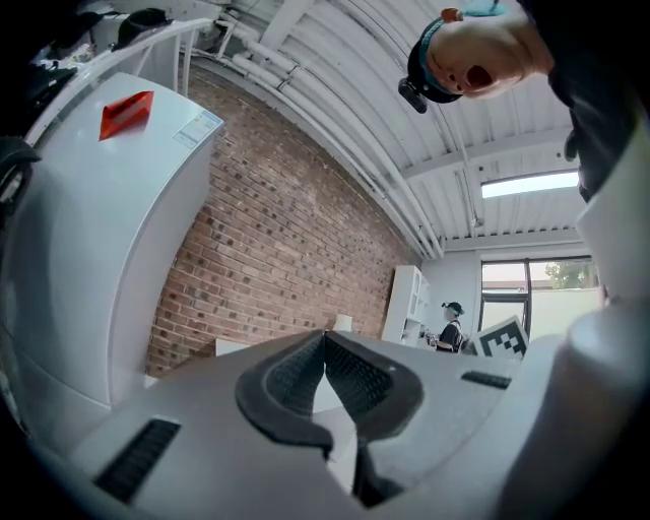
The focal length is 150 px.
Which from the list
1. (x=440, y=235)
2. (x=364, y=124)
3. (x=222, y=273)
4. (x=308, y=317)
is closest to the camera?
(x=222, y=273)

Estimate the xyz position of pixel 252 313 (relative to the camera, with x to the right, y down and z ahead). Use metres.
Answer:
(-0.473, 0.375, 0.915)

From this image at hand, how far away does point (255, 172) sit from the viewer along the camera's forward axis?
94.9 centimetres

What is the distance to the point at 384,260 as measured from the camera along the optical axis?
1.953 m

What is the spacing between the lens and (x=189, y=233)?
27.57 inches

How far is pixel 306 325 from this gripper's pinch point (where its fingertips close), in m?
1.187

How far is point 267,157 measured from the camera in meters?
1.004

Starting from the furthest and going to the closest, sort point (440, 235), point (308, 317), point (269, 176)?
1. point (440, 235)
2. point (308, 317)
3. point (269, 176)

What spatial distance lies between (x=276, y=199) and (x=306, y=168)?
17.40 inches

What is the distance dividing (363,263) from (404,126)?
1.549 m

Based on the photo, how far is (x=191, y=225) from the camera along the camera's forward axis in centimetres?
70.8

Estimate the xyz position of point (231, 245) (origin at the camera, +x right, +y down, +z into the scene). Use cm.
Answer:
(-57.5, -6.9, 85.5)

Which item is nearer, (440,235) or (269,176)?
(269,176)

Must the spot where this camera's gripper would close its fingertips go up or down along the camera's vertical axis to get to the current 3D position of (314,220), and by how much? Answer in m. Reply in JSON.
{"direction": "up", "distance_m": 0.354}

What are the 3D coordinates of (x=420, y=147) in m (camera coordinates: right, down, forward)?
(1.082, -1.222, 1.327)

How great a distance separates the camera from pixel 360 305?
1.604m

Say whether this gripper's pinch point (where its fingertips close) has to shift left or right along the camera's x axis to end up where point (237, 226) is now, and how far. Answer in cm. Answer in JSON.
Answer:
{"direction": "left", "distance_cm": 55.9}

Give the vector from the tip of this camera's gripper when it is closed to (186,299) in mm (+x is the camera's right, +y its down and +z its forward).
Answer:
(-787, 188, 561)

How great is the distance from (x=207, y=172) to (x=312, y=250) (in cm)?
89.4

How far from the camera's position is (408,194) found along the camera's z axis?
1.559 metres

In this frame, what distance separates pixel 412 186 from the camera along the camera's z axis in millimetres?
1862

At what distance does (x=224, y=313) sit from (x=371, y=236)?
1.635 metres

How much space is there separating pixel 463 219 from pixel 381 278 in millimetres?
1890

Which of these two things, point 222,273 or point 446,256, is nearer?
point 222,273

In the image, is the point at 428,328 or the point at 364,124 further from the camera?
the point at 428,328

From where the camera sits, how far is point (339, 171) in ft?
4.908

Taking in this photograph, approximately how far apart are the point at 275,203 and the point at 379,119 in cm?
138.2
